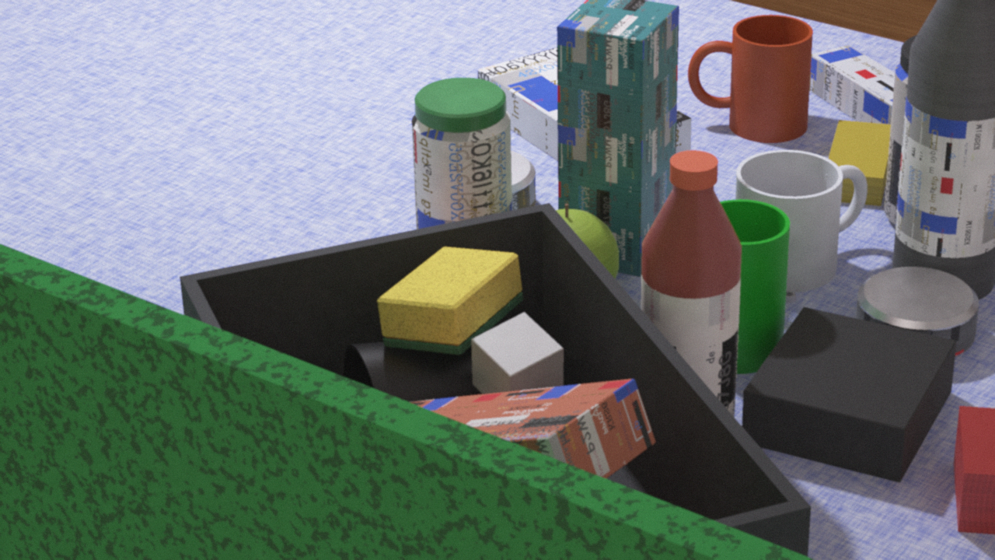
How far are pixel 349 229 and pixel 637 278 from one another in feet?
0.79

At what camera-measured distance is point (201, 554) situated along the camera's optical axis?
3.176 feet

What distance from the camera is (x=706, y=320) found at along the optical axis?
135.7 cm

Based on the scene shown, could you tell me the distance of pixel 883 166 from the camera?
1.71 meters

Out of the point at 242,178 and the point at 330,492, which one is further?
the point at 242,178

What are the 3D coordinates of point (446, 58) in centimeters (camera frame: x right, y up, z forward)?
(-4.7, 20.4, 196.7)

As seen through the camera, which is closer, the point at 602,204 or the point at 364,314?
the point at 364,314

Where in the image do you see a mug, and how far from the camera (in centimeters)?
(806, 211), 155.5 centimeters

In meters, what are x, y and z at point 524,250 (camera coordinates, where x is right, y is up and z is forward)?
(0.018, 0.020, 1.465)

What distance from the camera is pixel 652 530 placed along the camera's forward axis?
31.16 inches

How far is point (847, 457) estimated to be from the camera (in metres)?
1.39

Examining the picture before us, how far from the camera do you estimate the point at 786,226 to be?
146.1 cm

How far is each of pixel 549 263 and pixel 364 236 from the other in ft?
0.84

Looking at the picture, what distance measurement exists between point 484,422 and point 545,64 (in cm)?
68.7

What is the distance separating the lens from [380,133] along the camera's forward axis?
1.83 meters

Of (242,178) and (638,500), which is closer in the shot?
(638,500)

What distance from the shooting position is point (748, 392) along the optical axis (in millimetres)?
1397

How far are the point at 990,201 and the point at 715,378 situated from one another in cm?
28.8
